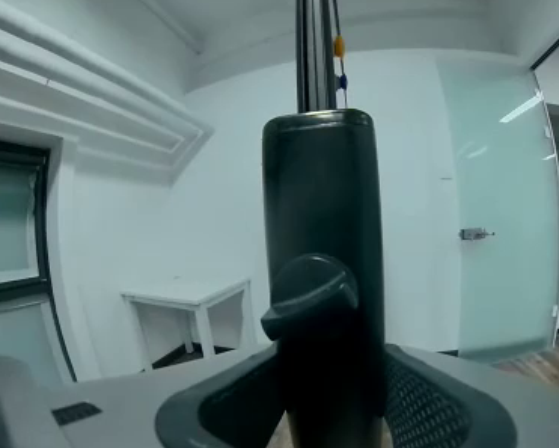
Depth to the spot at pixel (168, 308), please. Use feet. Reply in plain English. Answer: The range from the camera to the spot at pixel (168, 308) is 6.6 feet.
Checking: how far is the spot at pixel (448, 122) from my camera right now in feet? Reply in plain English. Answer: The spot at pixel (448, 122) sits 4.2 feet from the camera.
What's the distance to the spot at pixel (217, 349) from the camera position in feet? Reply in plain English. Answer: From the lens, the spot at pixel (217, 349) is about 6.6 feet away.
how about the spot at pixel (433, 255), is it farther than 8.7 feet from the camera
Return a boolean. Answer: False
